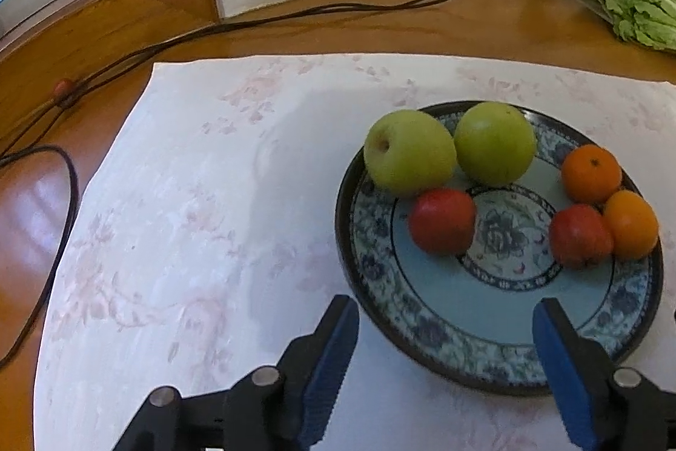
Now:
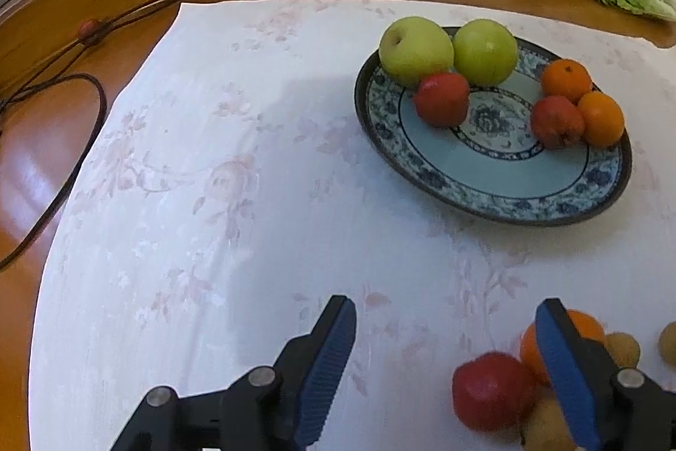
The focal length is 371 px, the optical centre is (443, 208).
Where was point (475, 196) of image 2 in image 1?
[481, 349]
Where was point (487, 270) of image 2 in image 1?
[493, 431]
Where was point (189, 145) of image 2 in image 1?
[158, 270]
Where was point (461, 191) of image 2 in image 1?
[465, 345]
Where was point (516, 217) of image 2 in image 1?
[528, 380]
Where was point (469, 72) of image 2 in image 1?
[477, 170]
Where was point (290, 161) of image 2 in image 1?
[267, 301]
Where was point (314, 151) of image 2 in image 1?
[293, 288]
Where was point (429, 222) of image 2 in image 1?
[428, 381]
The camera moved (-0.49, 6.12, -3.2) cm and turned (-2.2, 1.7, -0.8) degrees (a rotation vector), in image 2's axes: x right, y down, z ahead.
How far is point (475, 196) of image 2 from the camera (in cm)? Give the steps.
In image 1: (481, 349)
Lens distortion: too large to triangulate
Depth by eye ≈ 18.5 cm
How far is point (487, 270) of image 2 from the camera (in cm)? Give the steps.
In image 1: (493, 431)
Lens distortion: too large to triangulate
Depth by eye ≈ 17.2 cm
